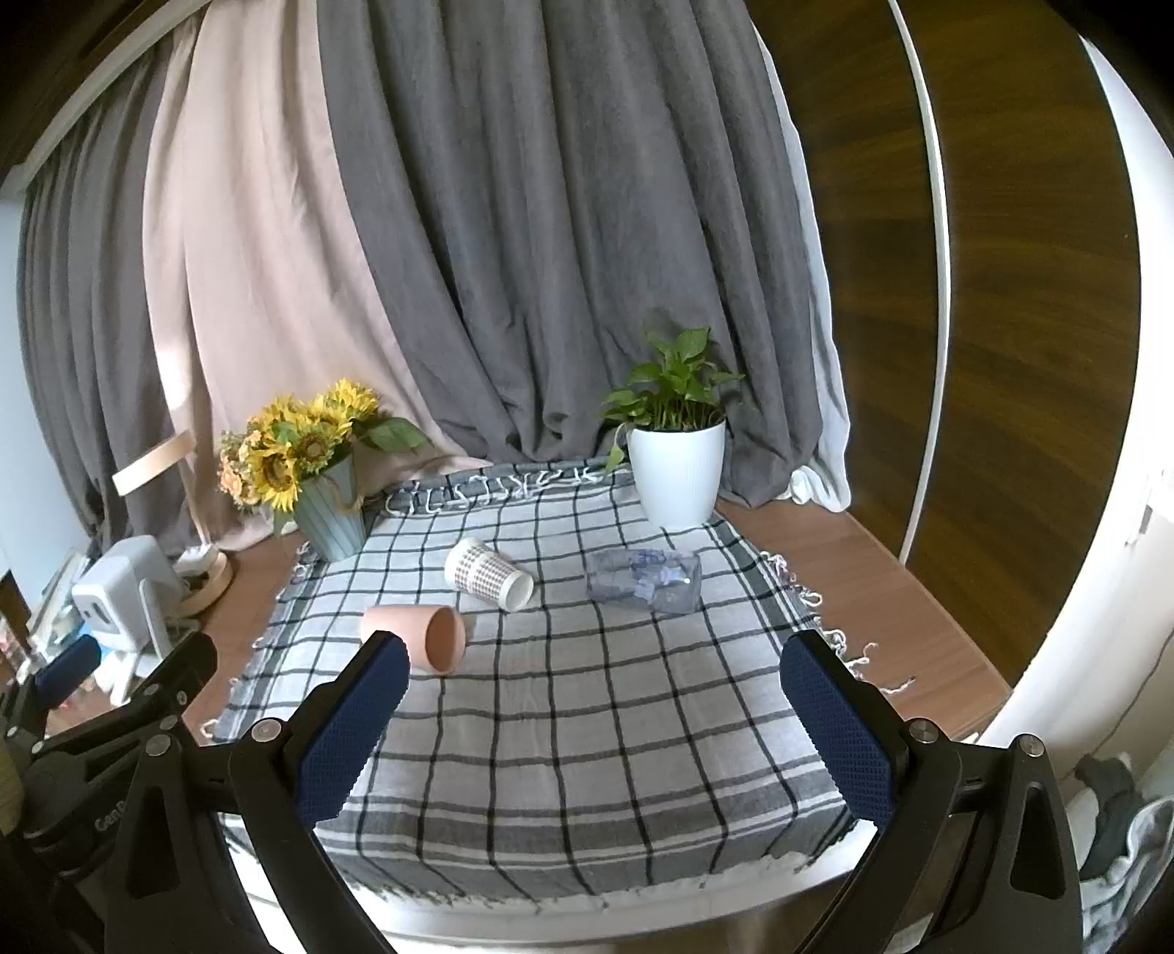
1. how wide would u say the white plant pot seen at x=679, y=468 is
No need to be exact. Reply in plain English.
For the white plant pot seen at x=679, y=468, the width is 0.12 meters.
2. how wide would u say the white cup seen at x=478, y=571 is
No need to be exact. Reply in plain English.
For the white cup seen at x=478, y=571, the width is 0.06 meters.
3. The white cup seen at x=478, y=571 — depth? No need to be exact. Reply in plain English.
The depth of the white cup seen at x=478, y=571 is 0.52 meters.
